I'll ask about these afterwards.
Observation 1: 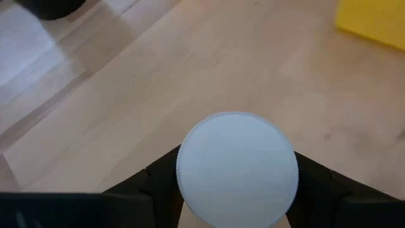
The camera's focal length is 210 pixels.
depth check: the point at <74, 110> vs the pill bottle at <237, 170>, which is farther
The point at <74, 110>.

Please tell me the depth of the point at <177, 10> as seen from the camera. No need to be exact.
9 inches.

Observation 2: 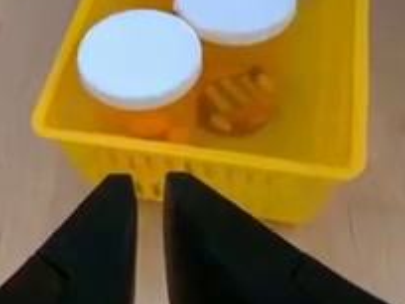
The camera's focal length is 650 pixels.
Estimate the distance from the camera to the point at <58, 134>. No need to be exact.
9 inches.

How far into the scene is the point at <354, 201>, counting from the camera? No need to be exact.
11 inches.

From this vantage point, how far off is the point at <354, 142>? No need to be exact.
9 inches.

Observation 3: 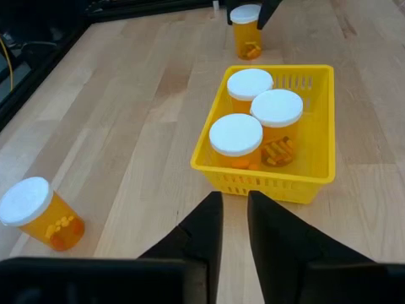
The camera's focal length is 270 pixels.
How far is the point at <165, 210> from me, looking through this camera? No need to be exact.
11 inches.

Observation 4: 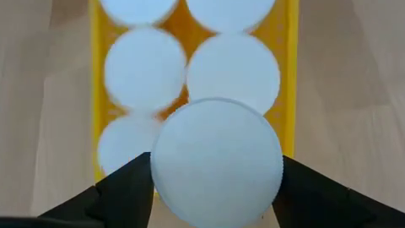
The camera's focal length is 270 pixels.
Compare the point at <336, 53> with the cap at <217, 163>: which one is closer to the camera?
The cap at <217, 163>.

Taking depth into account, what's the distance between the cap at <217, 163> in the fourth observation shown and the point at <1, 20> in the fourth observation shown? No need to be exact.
12 inches.

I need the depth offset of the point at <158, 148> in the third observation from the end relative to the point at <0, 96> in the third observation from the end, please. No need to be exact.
-3 inches.

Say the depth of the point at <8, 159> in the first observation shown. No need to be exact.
7 inches.

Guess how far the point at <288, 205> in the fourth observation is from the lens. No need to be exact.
4 inches.

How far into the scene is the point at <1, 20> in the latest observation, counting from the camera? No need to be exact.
10 inches.

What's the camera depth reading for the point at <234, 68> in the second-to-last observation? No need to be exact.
12 inches.

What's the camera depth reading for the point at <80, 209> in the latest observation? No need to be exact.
2 inches.

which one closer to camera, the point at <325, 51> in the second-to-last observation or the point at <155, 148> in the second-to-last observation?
The point at <155, 148> in the second-to-last observation.

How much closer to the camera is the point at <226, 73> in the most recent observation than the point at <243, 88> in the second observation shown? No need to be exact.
5 inches.

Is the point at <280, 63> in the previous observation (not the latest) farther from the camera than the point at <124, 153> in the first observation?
Yes.

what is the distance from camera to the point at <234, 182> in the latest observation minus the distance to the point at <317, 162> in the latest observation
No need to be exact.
-4 inches.

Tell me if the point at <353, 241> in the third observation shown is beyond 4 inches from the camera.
Yes.

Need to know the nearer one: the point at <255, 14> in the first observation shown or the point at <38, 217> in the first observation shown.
The point at <38, 217> in the first observation shown.

